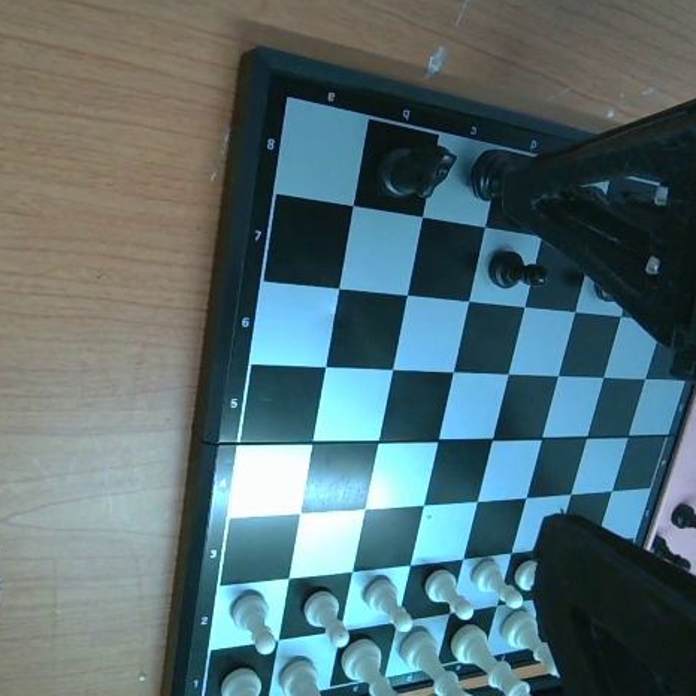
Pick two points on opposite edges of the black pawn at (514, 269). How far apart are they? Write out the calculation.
Actual size ≈ 2.3 cm
Opposite edges: (489, 269), (547, 269)
Apparent size = 547 - 489 = 58 px
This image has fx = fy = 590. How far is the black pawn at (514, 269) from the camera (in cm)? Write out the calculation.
Distance = focal length × actual size / apparent size = 590 × 2.3 / 58 = 23.4 cm
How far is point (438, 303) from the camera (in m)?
0.243
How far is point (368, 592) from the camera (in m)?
0.269
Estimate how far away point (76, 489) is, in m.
0.226
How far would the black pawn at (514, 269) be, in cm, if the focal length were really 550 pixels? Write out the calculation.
Distance = focal length × actual size / apparent size = 550 × 2.3 / 58 = 21.8 cm
